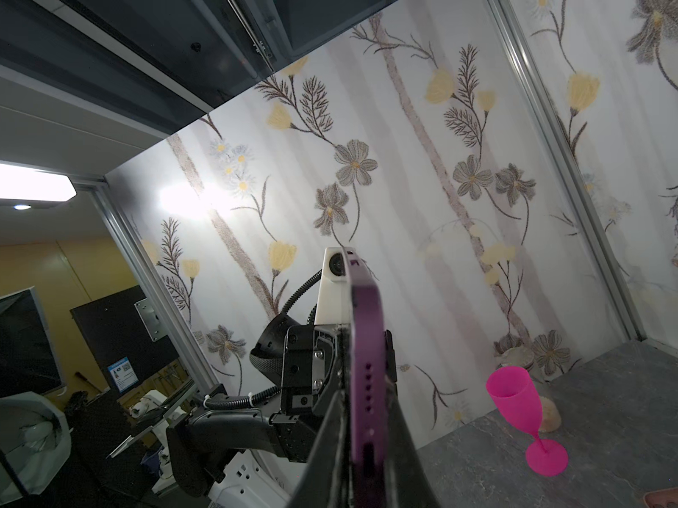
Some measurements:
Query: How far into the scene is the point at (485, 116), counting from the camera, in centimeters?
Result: 66.2 centimeters
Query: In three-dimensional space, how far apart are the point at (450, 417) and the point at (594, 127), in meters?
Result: 0.731 meters
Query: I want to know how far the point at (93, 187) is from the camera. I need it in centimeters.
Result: 72.7 centimeters
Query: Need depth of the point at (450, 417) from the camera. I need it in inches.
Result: 29.9 inches
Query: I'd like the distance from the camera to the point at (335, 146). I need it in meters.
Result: 0.710 meters
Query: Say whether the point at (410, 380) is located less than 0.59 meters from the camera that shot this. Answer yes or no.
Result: No
